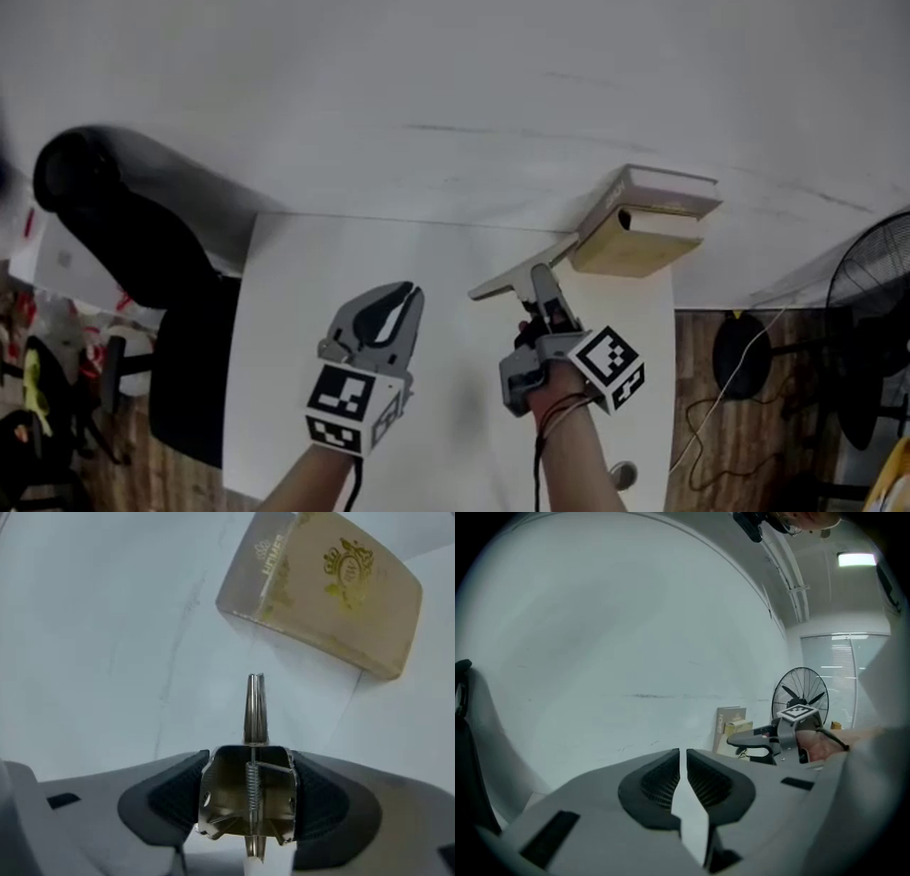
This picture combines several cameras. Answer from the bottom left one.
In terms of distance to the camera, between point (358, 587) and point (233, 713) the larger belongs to point (233, 713).
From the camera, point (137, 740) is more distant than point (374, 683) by 7.0 cm.
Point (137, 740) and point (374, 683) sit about 43.6 cm from each other.
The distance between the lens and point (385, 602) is 11.7 cm.
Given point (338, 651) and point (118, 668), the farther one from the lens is point (118, 668).
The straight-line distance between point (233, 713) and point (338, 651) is 17.4 cm.
